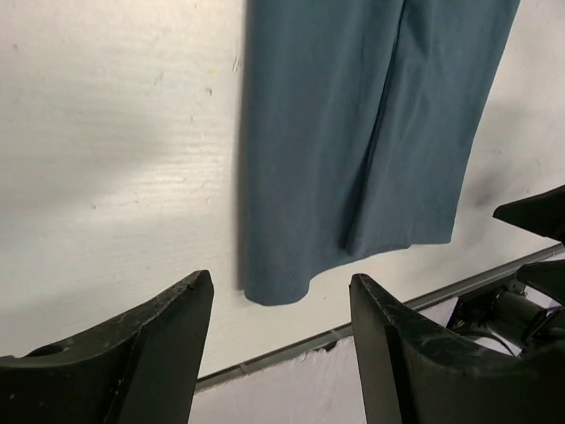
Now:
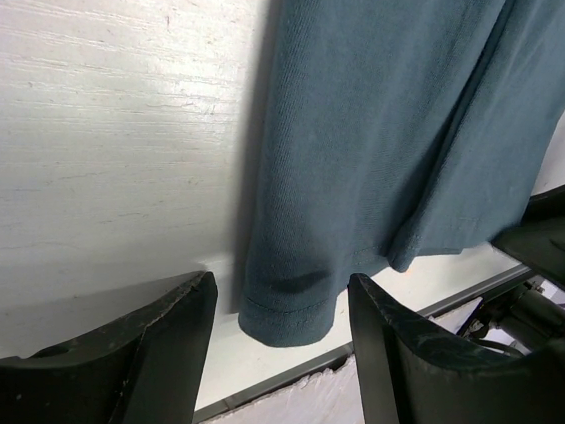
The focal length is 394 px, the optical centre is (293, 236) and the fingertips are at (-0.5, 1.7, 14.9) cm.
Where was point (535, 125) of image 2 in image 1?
[451, 151]
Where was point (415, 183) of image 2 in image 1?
[354, 196]
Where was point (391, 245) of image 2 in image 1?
[346, 240]
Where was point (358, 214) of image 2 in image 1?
[318, 218]
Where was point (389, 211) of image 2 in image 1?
[340, 216]
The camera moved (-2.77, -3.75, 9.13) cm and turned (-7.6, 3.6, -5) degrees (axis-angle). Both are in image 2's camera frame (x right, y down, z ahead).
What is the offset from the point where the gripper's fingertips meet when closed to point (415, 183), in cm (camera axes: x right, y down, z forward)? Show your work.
Same point in image 1: (354, 196)
Lens distortion: small
Without the rotation = (354, 196) rotated by (7.6, -3.6, 5) degrees = (335, 147)
Parallax in x = 335 − 415 = -80 px
Pixels from centre = 335 − 293 = 42 px
Depth = (focal length × move right − pixels from centre × move ahead) ÷ parallax = (394 × (-2.77) − 42 × 9.13) ÷ (-80) = (-1091.38 − 383.46) ÷ (-80) = -1474.84 ÷ (-80) = 18.4 cm
Right of the camera = (x − centre x) × depth ÷ focal length = (415 − 293) × 18.4 ÷ 394 = 5.7 cm
Down from the camera = (y − centre y) × depth ÷ focal length = (183 − 236) × 18.4 ÷ 394 = -2.5 cm
Offset = (right, down, depth) − fingertips = (5.7, -2.5, 18.4) − (-0.5, 1.7, 14.9) = (6.2, -4.2, 3.5) cm
Between the fingers? no
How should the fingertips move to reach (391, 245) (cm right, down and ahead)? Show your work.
Same point in image 1: (346, 240)
Lens distortion: small
Without the rotation = (346, 240) rotated by (7.6, -3.6, 5) degrees = (323, 191)
Parallax in x = 323 − 391 = -68 px
Pixels from centre = 323 − 293 = 30 px
Depth = (focal length × move right − pixels from centre × move ahead) ÷ parallax = (394 × (-2.77) − 30 × 9.13) ÷ (-68) = (-1091.38 − 273.9) ÷ (-68) = -1365.28 ÷ (-68) = 20.1 cm
Right of the camera = (x − centre x) × depth ÷ focal length = (391 − 293) × 20.1 ÷ 394 = 5.0 cm
Down from the camera = (y − centre y) × depth ÷ focal length = (245 − 236) × 20.1 ÷ 394 = 0.5 cm
Offset = (right, down, depth) − fingertips = (5.0, 0.5, 20.1) − (-0.5, 1.7, 14.9) = (5.5, -1.2, 5.2) cm
Between the fingers? no
